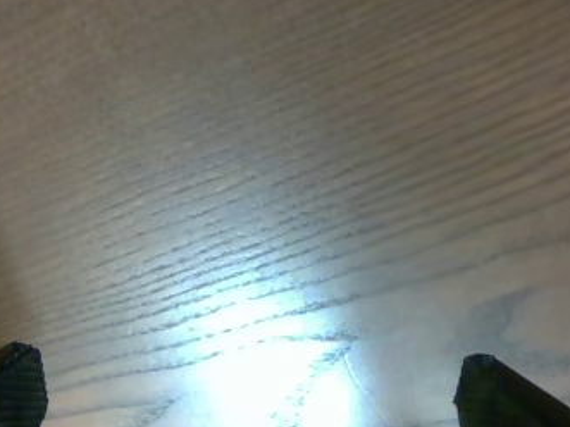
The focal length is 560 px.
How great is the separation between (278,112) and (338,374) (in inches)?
4.60

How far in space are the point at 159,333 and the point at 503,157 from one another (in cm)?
16.0

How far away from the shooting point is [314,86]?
0.700ft

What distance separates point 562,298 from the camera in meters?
0.24

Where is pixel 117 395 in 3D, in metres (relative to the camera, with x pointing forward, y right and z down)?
(0.255, -0.077, 0.083)

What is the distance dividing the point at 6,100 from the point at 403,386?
0.21 m

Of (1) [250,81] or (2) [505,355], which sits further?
(2) [505,355]

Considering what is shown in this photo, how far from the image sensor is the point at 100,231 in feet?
0.76

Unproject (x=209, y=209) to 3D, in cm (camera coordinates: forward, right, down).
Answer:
(22.8, -3.1, -0.2)

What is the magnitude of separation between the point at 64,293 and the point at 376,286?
0.13m

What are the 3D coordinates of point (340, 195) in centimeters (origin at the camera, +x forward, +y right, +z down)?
(22.5, 2.2, -0.7)

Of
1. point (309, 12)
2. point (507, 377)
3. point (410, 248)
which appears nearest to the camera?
point (507, 377)

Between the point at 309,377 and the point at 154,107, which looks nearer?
the point at 154,107

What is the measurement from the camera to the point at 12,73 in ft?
0.70

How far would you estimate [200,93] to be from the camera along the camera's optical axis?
0.21 meters

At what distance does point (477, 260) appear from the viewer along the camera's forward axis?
9.15 inches

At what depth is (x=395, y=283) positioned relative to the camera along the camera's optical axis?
23.6cm

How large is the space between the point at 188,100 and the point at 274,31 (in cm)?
4.2

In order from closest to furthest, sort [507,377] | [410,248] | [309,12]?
[507,377] → [309,12] → [410,248]

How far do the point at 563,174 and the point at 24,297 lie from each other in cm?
22.9

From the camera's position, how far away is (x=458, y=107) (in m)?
0.21

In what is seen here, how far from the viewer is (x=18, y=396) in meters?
0.09

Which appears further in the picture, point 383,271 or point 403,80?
point 383,271
